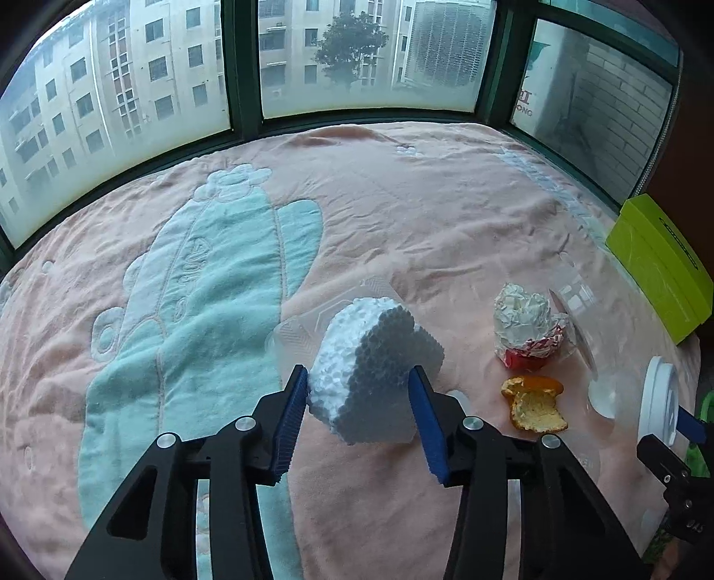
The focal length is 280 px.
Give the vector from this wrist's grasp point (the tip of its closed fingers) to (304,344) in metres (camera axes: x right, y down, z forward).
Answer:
(-0.033, -0.009, 0.040)

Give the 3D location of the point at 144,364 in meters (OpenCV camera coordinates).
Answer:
(-0.149, 0.043, 0.148)

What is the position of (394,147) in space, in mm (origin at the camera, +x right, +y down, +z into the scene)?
(58, -237, 366)

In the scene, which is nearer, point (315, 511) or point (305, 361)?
point (315, 511)

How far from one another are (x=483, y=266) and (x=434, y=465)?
7.70 inches

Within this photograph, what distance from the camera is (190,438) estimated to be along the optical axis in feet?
0.419

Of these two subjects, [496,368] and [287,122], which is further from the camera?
[287,122]

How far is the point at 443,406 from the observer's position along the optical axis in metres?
0.088

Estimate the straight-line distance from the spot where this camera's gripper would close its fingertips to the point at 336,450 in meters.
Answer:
0.047

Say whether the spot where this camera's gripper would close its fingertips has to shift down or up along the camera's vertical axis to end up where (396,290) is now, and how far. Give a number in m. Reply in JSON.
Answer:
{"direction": "up", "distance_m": 0.044}

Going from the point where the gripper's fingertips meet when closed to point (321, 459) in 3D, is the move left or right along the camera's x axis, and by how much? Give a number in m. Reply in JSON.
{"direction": "left", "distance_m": 0.019}

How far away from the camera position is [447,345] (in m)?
0.177

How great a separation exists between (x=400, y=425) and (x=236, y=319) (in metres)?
0.126

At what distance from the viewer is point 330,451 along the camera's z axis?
134 mm

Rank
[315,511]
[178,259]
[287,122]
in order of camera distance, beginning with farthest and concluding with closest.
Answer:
[287,122], [178,259], [315,511]

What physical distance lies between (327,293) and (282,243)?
0.228ft

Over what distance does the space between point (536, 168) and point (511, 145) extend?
0.098 metres

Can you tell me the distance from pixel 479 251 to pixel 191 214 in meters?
0.300

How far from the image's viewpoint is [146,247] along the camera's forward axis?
220 millimetres

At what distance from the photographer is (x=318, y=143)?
359 mm

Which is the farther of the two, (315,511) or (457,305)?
(457,305)

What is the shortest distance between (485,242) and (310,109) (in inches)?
16.23

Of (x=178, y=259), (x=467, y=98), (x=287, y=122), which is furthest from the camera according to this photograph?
(x=467, y=98)

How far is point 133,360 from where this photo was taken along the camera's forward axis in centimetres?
14.7

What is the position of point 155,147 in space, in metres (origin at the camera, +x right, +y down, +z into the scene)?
(-0.347, -0.270, 0.321)

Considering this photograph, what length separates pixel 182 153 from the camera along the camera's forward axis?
339 millimetres

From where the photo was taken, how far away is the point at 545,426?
12.4cm
